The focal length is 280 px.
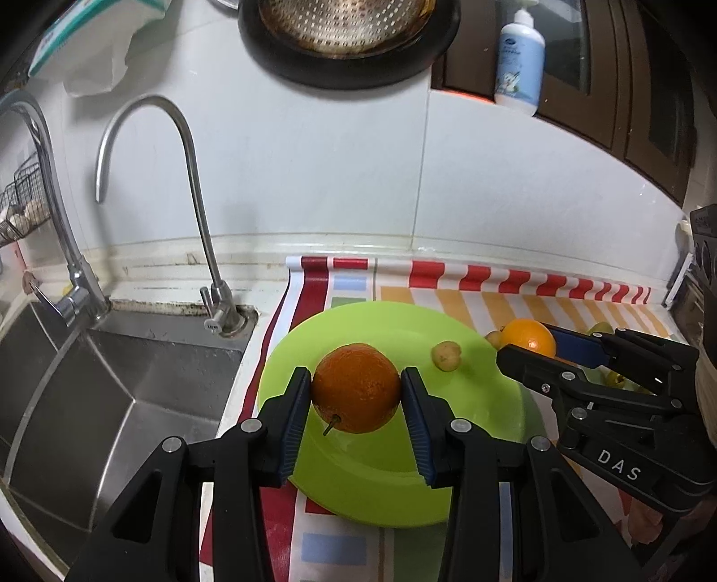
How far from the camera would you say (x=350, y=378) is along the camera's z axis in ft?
0.35

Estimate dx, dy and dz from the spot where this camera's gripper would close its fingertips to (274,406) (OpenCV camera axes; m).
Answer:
(-0.028, 0.001, -0.042)

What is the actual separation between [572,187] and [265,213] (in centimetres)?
42.3

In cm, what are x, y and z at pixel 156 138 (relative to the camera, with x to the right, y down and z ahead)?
(-26.2, -21.9, 24.1)

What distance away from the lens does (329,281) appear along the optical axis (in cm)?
35.8

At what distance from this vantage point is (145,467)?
49 millimetres

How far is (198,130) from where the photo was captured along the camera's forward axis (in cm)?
24.5

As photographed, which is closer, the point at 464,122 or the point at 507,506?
the point at 507,506

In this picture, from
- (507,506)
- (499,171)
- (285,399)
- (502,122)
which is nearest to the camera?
(285,399)

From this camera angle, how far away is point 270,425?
0.08 meters

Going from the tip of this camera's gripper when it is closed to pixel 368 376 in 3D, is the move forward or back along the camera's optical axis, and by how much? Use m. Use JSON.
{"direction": "back", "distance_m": 0.022}

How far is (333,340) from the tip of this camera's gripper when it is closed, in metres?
0.13

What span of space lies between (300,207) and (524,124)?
300 millimetres

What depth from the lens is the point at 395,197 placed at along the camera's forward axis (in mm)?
307

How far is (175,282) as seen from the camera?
0.35 m

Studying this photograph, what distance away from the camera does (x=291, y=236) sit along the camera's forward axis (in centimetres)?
34.2

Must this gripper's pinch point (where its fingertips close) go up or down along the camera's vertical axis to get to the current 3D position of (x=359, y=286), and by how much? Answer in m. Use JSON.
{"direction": "up", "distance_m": 0.058}

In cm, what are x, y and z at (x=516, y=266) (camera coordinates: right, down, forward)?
(22.9, -5.4, 33.9)

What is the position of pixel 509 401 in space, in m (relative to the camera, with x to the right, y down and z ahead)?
(0.134, 0.084, 0.202)

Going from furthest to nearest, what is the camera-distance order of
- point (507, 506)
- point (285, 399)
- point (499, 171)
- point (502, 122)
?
point (499, 171) > point (502, 122) > point (507, 506) > point (285, 399)

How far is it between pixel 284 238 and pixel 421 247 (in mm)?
179

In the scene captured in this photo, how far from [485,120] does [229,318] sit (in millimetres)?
378

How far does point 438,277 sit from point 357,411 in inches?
10.91

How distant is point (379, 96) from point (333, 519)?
1.240 feet

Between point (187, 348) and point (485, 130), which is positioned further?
point (187, 348)

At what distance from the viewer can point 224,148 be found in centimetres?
26.5

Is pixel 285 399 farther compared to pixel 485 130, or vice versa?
pixel 485 130
